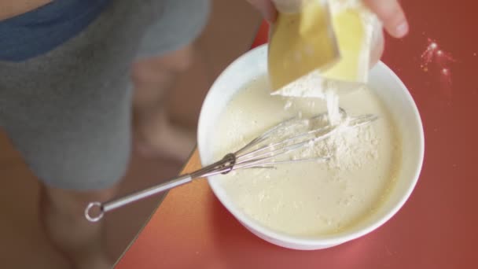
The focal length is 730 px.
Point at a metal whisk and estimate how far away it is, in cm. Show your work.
Location: (250, 156)
Edges: (85, 215), (375, 116)
Span in pixels = sqrt((375 - 85)**2 + (215 - 116)**2) = 306 px
Real span ~ 29.6 cm
Distance = focal length * real span / span in pixels = 730 * 29.6 / 306 = 70.6 cm
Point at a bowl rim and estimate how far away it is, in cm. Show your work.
Location: (325, 237)
Edges: (200, 157), (416, 184)
Span in pixels = sqrt((416 - 200)**2 + (184 - 157)**2) = 218 px
Real span ~ 18.9 cm
Distance = focal length * real span / span in pixels = 730 * 18.9 / 218 = 63.3 cm
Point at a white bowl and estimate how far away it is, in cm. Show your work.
Location: (385, 93)
Edges: (200, 120), (420, 167)
Span in pixels = sqrt((420 - 200)**2 + (167 - 120)**2) = 225 px
Real span ~ 21.8 cm
Distance = focal length * real span / span in pixels = 730 * 21.8 / 225 = 70.7 cm
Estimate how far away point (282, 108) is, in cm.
73.5
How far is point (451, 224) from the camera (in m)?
0.720
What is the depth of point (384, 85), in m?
0.726
